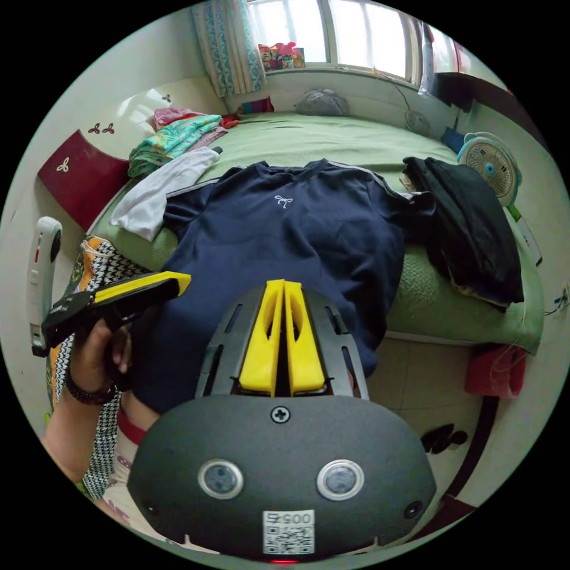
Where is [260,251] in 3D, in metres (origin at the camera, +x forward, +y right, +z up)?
(0.272, -0.046, 0.061)

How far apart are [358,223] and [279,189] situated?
193mm

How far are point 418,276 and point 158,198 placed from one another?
67.9 centimetres

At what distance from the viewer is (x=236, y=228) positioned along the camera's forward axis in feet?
1.009

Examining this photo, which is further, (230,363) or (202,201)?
(202,201)

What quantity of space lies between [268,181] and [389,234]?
0.957 feet

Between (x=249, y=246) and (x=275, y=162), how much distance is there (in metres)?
0.329

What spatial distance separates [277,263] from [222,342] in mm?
191

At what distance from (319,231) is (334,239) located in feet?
0.097

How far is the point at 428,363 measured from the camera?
52.5 centimetres

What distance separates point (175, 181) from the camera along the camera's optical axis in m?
0.382

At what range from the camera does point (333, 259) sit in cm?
25.5

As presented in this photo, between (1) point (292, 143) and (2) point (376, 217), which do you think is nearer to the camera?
(2) point (376, 217)

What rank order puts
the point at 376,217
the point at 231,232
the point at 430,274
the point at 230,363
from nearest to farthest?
the point at 230,363
the point at 430,274
the point at 376,217
the point at 231,232

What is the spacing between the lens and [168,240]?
1.136 ft

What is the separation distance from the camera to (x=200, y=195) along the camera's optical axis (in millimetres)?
361

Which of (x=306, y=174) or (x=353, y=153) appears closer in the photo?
(x=306, y=174)

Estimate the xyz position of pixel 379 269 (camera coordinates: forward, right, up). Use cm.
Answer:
(23.0, 14.1, 2.7)

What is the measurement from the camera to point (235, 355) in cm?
6.8

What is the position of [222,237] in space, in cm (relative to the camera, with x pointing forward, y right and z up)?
(30.6, -12.9, 10.0)

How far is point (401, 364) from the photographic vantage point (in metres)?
0.548

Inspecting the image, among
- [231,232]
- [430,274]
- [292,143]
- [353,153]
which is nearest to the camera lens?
[430,274]

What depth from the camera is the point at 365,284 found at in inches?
9.24
